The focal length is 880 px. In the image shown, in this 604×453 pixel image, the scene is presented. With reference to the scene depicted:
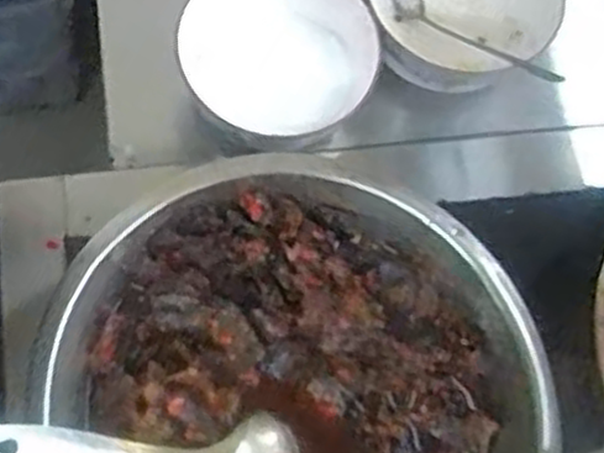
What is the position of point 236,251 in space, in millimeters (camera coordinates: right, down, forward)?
(-43, 15, 571)

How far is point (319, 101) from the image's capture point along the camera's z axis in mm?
697

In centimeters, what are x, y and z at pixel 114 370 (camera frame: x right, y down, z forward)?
(-11.8, 8.9, 55.6)

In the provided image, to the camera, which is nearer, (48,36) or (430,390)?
(430,390)

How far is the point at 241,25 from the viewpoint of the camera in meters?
0.691

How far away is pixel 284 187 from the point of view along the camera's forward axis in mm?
596

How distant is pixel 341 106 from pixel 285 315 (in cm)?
20.2

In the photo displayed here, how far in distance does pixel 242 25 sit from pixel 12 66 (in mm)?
790

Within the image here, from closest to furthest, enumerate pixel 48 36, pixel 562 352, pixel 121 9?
pixel 562 352 → pixel 121 9 → pixel 48 36

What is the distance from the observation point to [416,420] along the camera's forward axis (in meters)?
0.570

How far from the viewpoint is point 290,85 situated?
700mm

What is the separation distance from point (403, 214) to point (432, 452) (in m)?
0.145

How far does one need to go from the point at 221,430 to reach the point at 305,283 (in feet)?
0.341

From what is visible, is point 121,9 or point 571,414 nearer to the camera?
point 571,414

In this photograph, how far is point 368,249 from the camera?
594 millimetres

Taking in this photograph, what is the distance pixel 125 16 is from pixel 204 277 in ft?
1.572

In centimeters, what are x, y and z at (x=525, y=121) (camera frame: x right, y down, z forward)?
(17.5, -8.5, 71.9)

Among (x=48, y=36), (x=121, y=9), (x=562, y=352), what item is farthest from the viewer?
(x=48, y=36)

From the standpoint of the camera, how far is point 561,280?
634mm

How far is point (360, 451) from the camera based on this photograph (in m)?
0.564

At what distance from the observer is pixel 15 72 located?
53.93 inches

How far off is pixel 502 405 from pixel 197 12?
14.45 inches

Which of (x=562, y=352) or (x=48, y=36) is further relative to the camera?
(x=48, y=36)
